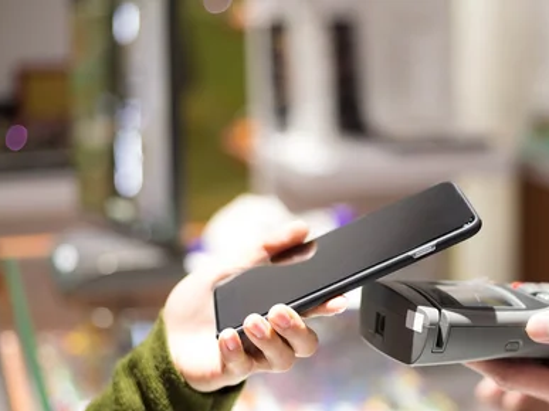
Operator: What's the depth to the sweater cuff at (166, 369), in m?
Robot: 1.010
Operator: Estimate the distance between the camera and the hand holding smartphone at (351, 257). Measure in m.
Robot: 0.976
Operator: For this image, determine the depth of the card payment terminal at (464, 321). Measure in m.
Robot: 0.958
